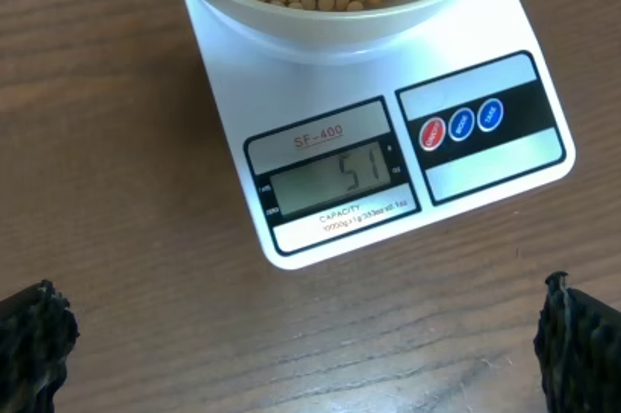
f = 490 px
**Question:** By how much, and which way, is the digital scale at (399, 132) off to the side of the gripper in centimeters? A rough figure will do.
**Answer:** Right 4 centimetres

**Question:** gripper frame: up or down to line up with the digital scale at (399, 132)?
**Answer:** Down

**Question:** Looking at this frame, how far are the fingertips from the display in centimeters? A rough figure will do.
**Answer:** Roughly 13 centimetres

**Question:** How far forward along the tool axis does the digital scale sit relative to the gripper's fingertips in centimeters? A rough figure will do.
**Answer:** Roughly 13 centimetres

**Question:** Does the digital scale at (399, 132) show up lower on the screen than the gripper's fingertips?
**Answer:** No

